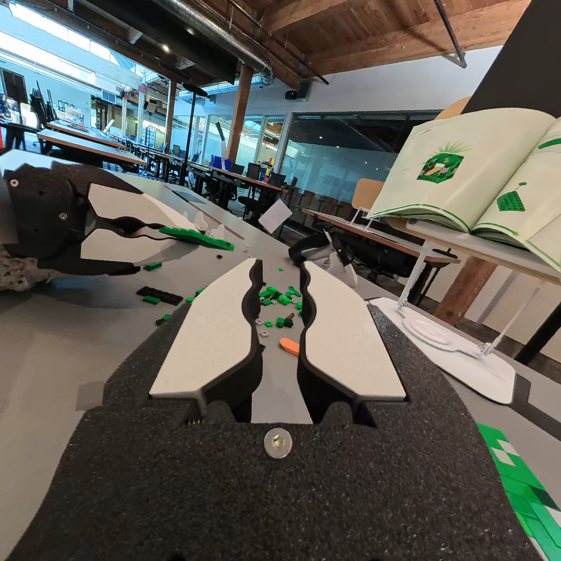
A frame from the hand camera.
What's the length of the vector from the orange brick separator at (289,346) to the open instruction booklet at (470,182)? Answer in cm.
My estimate is 31.9 cm.
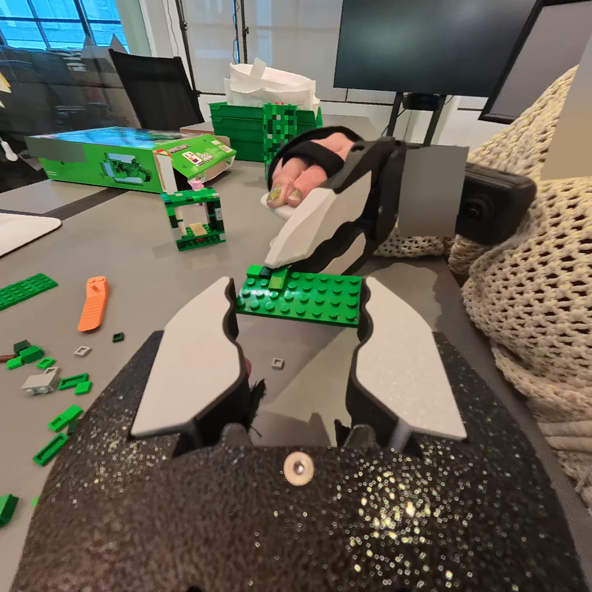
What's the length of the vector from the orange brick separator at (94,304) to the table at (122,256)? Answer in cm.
My estimate is 10.0 cm.
